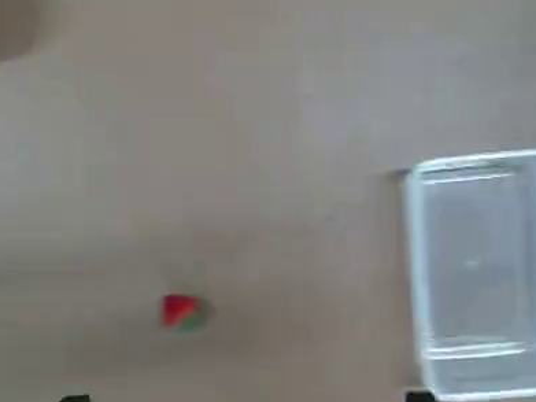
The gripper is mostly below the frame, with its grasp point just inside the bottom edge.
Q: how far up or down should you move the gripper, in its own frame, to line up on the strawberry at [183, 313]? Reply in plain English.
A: It's 0.077 m down.
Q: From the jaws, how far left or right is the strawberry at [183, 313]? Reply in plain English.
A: 0.084 m left, roughly.
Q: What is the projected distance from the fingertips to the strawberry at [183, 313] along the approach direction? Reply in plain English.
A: Roughly 0.322 m.
